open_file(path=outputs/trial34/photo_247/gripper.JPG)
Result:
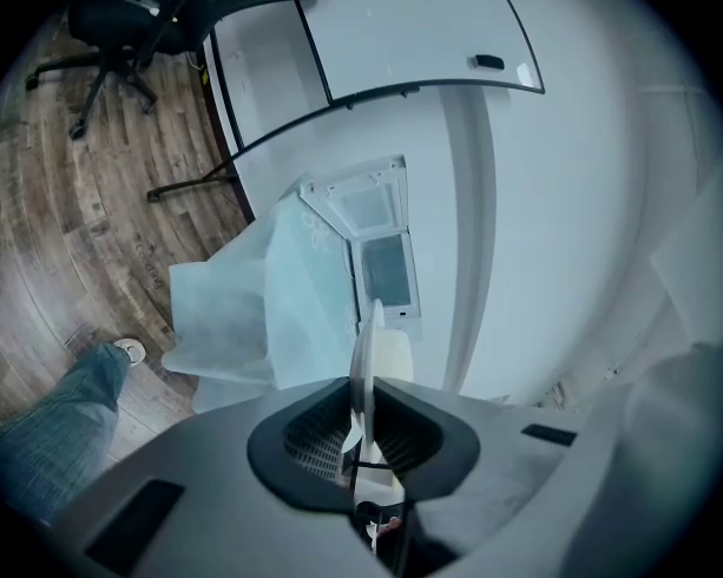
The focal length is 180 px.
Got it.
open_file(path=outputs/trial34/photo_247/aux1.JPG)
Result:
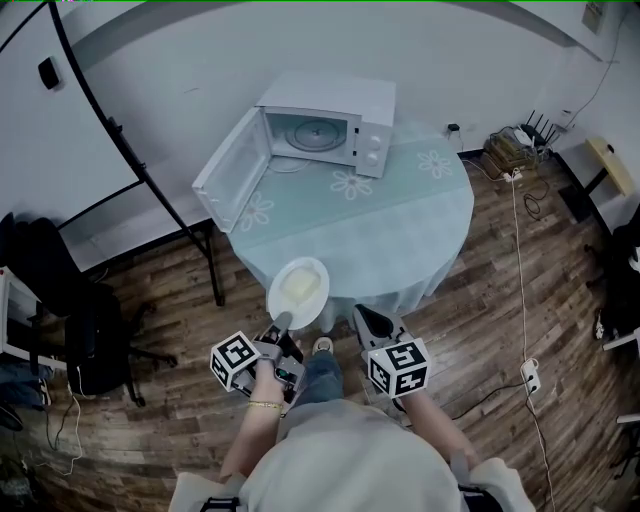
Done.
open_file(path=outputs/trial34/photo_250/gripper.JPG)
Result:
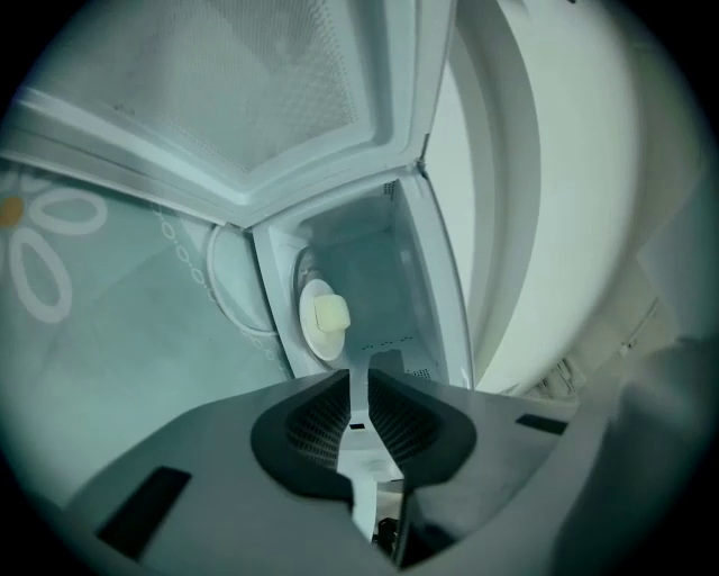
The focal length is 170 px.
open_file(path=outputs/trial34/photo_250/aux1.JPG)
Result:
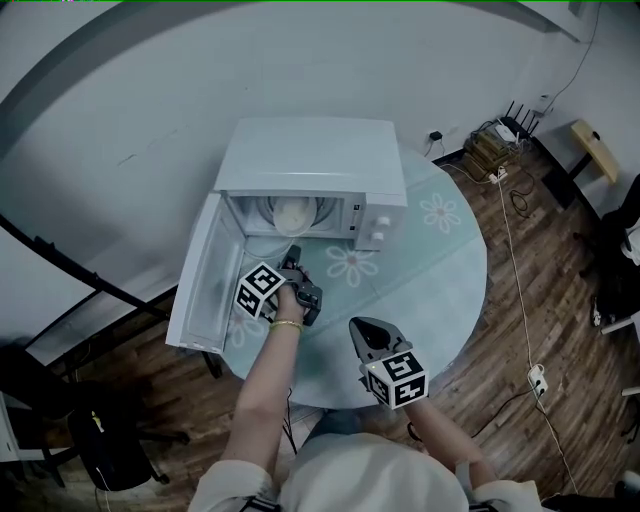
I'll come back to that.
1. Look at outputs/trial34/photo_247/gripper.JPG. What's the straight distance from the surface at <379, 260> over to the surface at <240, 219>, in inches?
Around 38.9 in
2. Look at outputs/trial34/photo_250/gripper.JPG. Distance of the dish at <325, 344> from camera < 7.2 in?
No
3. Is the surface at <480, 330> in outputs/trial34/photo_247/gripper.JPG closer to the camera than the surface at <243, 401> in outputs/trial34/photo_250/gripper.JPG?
No
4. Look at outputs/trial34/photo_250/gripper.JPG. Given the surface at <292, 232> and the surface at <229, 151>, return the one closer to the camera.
The surface at <229, 151>
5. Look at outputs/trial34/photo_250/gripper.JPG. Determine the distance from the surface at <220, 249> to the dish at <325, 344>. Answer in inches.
Around 7.5 in
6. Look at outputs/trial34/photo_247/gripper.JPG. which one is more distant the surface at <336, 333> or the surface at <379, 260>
The surface at <379, 260>
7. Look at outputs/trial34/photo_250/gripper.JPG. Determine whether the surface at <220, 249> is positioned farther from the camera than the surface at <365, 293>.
No
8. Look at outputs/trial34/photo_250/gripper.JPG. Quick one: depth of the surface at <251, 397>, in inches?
Around 2.5 in
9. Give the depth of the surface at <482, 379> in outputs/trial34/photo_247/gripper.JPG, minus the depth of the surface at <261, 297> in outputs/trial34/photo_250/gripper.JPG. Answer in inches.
51.7 in
